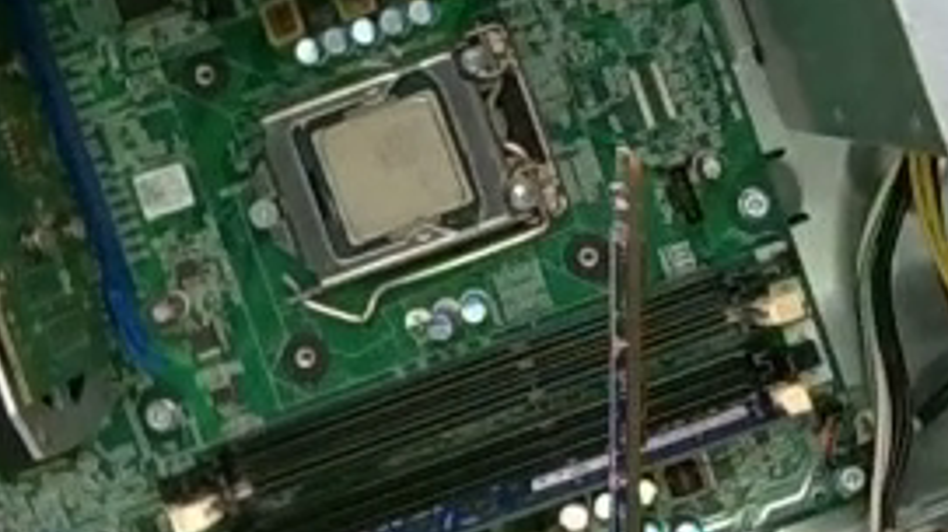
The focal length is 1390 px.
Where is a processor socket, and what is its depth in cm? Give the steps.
Location: (400, 169)
Opposite edges: (280, 205), (539, 119)
Size in pixels = sqrt((539 - 280)^2 + (205 - 119)^2) = 273 px
True size ≈ 6.7 cm
Depth = focal length * true size / size in pixels = 1390 * 6.7 / 273 = 34.1 cm
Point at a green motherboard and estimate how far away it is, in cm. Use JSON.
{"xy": [190, 134], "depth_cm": 34.7}
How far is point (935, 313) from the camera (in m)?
0.354
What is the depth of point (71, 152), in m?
0.336
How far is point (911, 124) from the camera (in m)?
0.220
